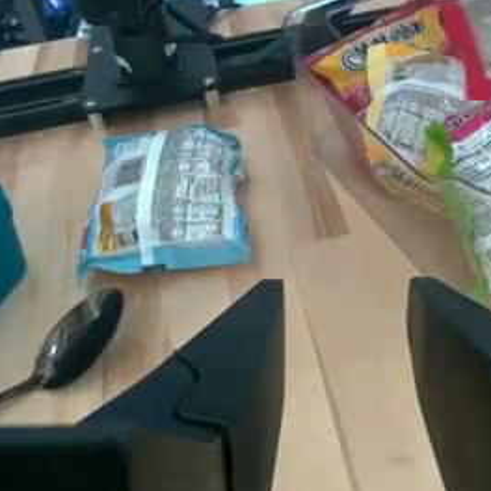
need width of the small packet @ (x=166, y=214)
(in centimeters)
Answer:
Close to 10 cm.
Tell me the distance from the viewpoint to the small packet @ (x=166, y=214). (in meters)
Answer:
It's 0.39 m away.
